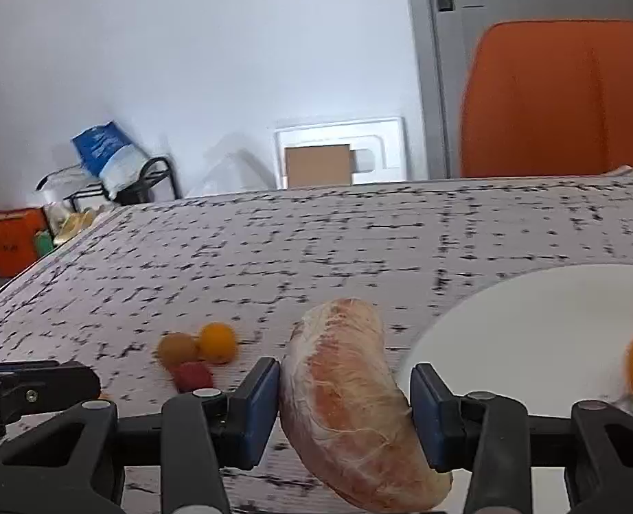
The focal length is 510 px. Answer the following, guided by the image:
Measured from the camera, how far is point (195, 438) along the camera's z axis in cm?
7.8

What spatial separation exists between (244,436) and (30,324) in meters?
0.377

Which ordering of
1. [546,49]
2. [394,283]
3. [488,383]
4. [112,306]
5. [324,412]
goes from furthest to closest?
[546,49] > [112,306] > [394,283] > [488,383] > [324,412]

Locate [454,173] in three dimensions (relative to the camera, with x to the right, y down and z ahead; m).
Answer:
(0.475, -0.288, 1.716)

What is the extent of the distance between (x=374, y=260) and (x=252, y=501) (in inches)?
8.62

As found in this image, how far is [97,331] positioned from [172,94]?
5.614ft

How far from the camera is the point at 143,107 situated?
76.06 inches

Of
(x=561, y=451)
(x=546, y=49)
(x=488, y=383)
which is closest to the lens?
(x=561, y=451)

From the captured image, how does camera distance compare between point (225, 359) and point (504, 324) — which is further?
point (225, 359)

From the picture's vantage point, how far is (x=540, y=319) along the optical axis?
253mm

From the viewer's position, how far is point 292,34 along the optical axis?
1649 mm

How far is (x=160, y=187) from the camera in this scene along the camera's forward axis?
1.988 metres

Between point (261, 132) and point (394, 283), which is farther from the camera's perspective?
point (261, 132)

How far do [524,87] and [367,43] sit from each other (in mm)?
1054

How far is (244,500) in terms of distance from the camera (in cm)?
21.2

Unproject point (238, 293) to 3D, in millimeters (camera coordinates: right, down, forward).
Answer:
(-57, 27, 375)

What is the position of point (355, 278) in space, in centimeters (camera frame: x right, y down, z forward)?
(2.8, 1.5, 36.7)

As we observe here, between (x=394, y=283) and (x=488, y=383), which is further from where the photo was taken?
(x=394, y=283)

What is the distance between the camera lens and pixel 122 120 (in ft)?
6.507

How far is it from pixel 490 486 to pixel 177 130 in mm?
2036

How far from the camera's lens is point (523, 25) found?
0.681m

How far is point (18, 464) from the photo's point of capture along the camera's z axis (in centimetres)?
6.8

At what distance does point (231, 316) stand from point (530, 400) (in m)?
0.204
